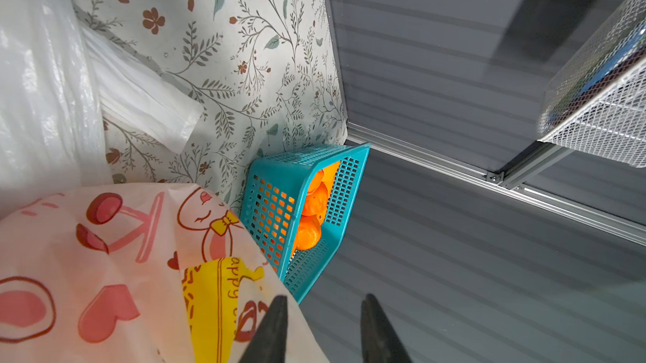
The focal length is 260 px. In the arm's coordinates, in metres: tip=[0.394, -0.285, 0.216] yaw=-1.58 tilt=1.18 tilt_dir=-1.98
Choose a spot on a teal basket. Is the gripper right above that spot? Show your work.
Teal basket: pixel (281, 175)
Where the gripper would land: (30, 155)
Offset right in the image ≈ 0.145 m
Offset up in the image ≈ -0.153 m
Image right, in the arm's axes = (cos(yaw), sin(yaw)) = (cos(-1.58), sin(-1.58)) = (-0.009, -1.000)
Image up, in the arm's axes = (-sin(yaw), cos(yaw)) = (1.000, -0.009)
Move = offset right · image right + offset up · image up = 0.145 · (-0.009, -1.000) + (-0.153) · (1.000, -0.009) = (-0.154, -0.144) m
Target = tip + move = (0.394, -0.285) + (-0.154, -0.144) = (0.240, -0.429) m
Distance to move = √((-0.154)² + (-0.144)²) = 0.211 m
Lined up (within 0.02 m)? 0.211 ≥ 0.02, so no
